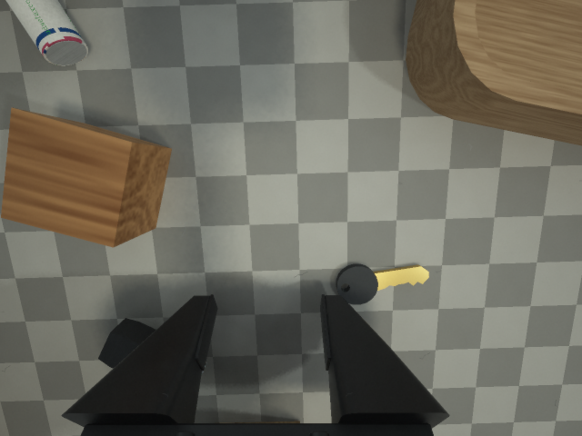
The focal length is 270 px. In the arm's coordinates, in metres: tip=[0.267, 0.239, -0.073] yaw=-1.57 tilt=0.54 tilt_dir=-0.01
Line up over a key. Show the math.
Key: at (375, 281)
Where the gripper would land: (269, 294)
Error right in the picture: about 0.047 m
Error up in the picture: about 0.007 m
Picture right, in the arm's axes = (cos(yaw), sin(yaw)) = (cos(-1.57), sin(-1.57)) = (0.001, -1.000)
Picture up, in the arm's axes = (-sin(yaw), cos(yaw)) = (1.000, 0.001)
Move = error right * picture right + error up * picture up = 0.047 * (0.001, -1.000) + 0.007 * (1.000, 0.001) = (0.007, -0.047) m
Goal = tip + move = (0.267, 0.239) + (0.007, -0.047) = (0.274, 0.192) m
Distance to move = sqrt(0.007^2 + (-0.047)^2) = 0.048 m
Lined up already (within 0.02 m)? 0.048 >= 0.02, so no
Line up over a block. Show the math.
Block: at (82, 179)
Where the gripper would land: (269, 294)
Error right in the picture: about -0.055 m
Error up in the picture: about 0.053 m
Picture right, in the arm's axes = (cos(yaw), sin(yaw)) = (cos(-1.57), sin(-1.57)) = (0.001, -1.000)
Picture up, in the arm's axes = (-sin(yaw), cos(yaw)) = (1.000, 0.001)
Move = error right * picture right + error up * picture up = -0.055 * (0.001, -1.000) + 0.053 * (1.000, 0.001) = (0.053, 0.055) m
Goal = tip + move = (0.267, 0.239) + (0.053, 0.055) = (0.320, 0.294) m
Distance to move = sqrt(0.053^2 + 0.055^2) = 0.076 m
Lined up already (within 0.02 m)? 0.076 >= 0.02, so no
